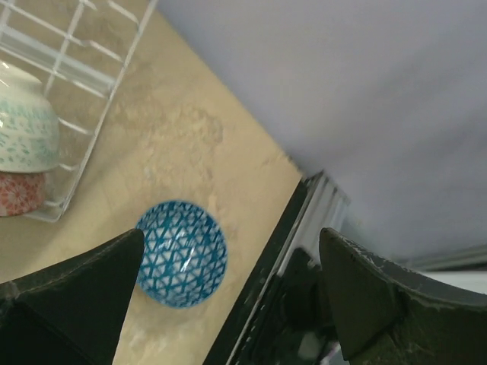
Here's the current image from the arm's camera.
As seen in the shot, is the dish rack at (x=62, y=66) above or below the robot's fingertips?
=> Above.
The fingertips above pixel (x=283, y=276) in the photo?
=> Yes.
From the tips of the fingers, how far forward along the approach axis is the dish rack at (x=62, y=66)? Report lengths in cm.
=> 28.3 centimeters.
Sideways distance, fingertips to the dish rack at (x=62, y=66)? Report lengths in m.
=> Left: 0.226 meters.
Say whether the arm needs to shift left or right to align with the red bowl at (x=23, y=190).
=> Left.
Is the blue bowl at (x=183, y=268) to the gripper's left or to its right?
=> Left.
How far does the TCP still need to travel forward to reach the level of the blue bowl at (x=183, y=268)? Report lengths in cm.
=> 8.8 centimeters.
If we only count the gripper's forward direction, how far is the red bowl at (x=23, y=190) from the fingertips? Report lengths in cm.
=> 6.2 centimeters.
